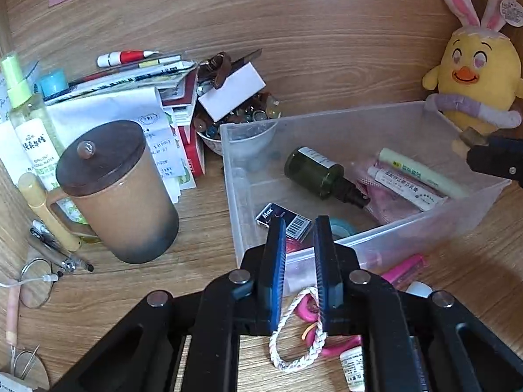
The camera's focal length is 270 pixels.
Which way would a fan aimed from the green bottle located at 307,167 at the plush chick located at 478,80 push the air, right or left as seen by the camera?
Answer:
Right
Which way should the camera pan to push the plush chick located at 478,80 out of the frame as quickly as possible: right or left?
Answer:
Left
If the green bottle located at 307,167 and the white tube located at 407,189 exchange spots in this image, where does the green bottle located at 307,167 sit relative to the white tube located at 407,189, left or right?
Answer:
Right
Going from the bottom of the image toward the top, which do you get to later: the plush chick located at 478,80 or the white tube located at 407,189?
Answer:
The plush chick
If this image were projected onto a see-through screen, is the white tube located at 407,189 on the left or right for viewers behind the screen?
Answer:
Left
